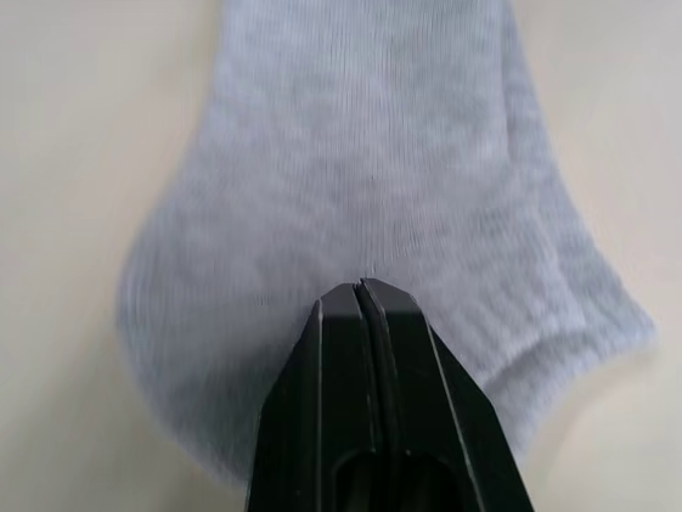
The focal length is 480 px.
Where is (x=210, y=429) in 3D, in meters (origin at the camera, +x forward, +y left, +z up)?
(0.080, 0.022, -0.030)

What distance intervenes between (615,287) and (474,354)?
3.9cm

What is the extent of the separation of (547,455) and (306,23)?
117mm

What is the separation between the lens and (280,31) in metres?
0.124

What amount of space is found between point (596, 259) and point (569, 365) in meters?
0.028

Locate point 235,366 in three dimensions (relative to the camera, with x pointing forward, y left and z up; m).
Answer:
(0.086, 0.019, -0.020)

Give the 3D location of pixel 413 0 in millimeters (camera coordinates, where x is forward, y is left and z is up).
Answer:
(135, -20, 72)

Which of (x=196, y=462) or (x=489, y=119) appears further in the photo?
(x=489, y=119)

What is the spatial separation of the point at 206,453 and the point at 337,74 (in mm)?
89

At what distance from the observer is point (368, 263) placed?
0.101 m

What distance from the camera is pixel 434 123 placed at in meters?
0.115

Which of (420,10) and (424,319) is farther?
(420,10)

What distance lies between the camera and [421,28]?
133mm

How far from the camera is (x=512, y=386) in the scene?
0.303 feet

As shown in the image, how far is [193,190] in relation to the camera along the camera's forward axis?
0.099m

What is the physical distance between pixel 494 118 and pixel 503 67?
0.019 m

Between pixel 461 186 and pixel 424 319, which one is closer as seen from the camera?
pixel 424 319

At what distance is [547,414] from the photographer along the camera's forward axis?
94 millimetres

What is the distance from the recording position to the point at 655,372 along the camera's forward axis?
0.332 ft

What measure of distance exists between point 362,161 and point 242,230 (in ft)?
0.106

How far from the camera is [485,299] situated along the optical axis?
3.88 inches
